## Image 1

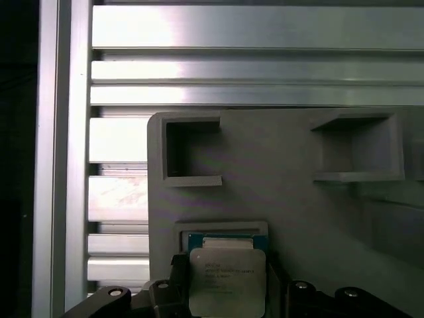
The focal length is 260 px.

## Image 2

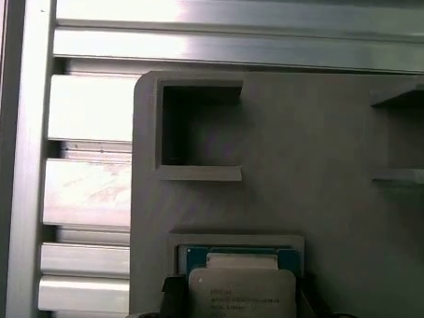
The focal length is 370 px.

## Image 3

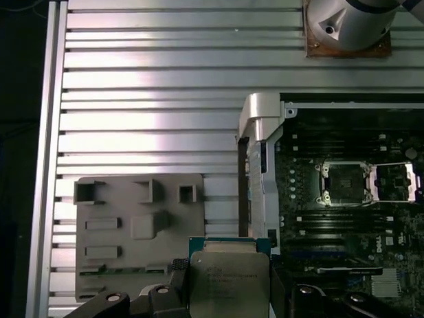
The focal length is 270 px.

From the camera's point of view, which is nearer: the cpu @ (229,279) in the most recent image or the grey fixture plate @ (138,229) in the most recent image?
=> Of the cpu @ (229,279) in the most recent image and the grey fixture plate @ (138,229) in the most recent image, the camera is closer to the cpu.
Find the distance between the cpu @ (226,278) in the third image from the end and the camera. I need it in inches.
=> Measured from the camera, the cpu @ (226,278) in the third image from the end is 5.6 inches away.
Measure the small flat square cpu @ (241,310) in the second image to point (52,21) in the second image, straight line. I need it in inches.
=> The distance of the small flat square cpu @ (241,310) in the second image from point (52,21) in the second image is about 6.1 inches.
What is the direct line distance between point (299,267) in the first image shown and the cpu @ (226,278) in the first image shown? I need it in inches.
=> From point (299,267) in the first image shown to the cpu @ (226,278) in the first image shown it is 2.2 inches.
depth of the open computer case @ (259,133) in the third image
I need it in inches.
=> The z-distance from the camera to the open computer case @ (259,133) in the third image is 12.8 inches.
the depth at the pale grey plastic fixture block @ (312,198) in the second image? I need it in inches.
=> The distance from the camera to the pale grey plastic fixture block @ (312,198) in the second image is 6.5 inches.
